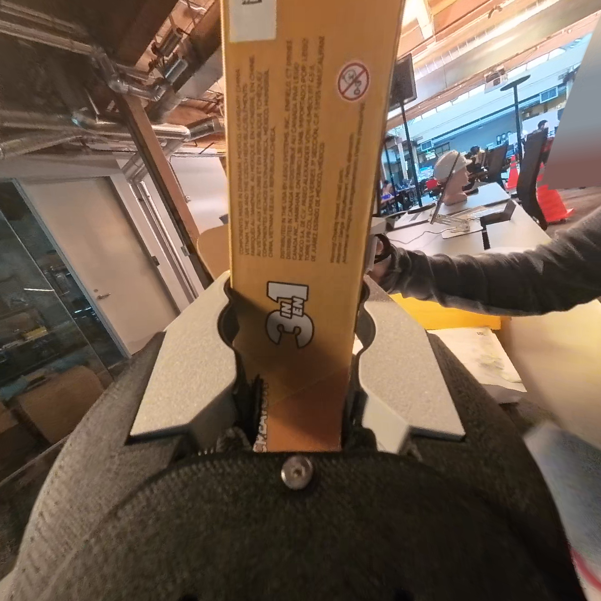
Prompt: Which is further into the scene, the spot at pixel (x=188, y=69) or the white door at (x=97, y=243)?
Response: white door at (x=97, y=243)

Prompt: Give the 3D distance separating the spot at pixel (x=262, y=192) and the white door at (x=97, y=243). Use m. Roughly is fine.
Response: 4.4

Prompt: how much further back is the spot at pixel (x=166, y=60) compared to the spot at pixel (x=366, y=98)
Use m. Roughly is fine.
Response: 2.4

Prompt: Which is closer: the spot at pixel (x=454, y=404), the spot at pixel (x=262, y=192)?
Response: spot at pixel (x=454, y=404)

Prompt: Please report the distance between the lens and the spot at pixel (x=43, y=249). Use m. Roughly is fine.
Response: 3.1

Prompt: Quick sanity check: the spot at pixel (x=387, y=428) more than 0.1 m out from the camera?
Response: No.

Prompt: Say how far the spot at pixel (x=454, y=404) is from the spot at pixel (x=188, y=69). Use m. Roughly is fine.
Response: 3.5

